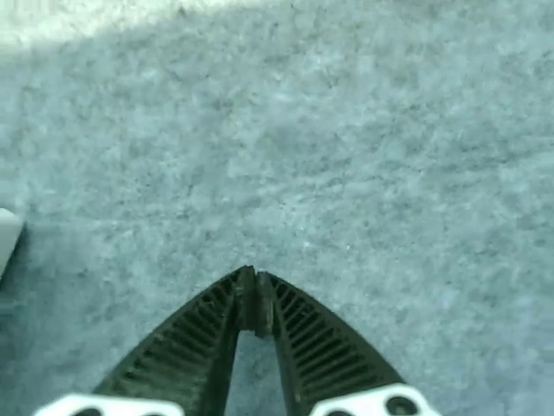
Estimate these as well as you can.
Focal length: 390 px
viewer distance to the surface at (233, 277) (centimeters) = 12
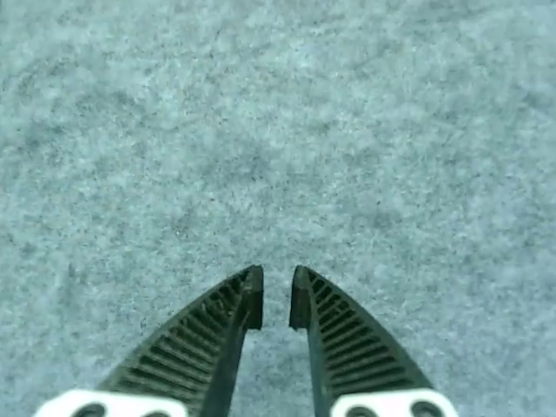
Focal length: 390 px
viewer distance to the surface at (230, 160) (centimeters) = 16
